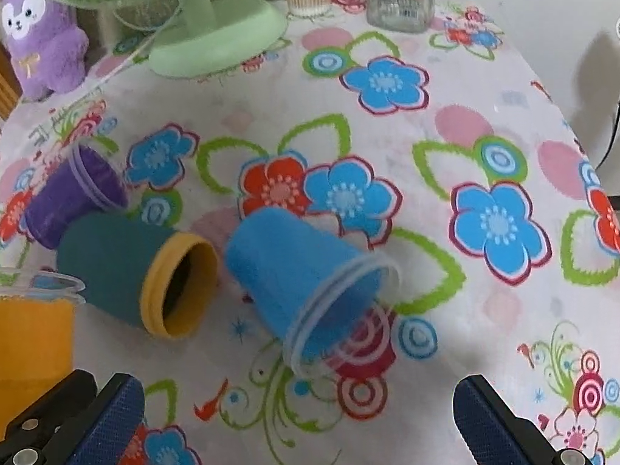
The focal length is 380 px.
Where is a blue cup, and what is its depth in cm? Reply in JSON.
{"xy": [312, 287], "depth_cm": 16.7}
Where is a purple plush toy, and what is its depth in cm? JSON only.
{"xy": [45, 43], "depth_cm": 33.9}
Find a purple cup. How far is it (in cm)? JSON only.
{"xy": [86, 185], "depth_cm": 23.4}
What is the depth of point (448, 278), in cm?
23.0
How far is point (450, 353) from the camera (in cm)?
21.1
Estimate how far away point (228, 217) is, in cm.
27.4
